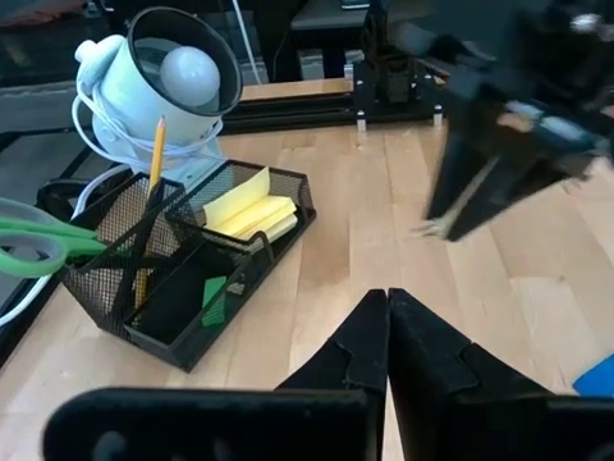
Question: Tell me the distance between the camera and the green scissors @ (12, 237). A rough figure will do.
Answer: around 27 centimeters

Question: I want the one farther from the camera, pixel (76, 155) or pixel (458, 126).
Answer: pixel (76, 155)

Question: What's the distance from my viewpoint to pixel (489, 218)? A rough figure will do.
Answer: around 23 centimeters

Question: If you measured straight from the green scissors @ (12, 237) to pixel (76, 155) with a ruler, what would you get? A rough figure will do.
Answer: around 241 centimeters

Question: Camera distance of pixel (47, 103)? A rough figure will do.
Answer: around 305 centimeters

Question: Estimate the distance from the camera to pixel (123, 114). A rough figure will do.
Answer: around 41 centimeters

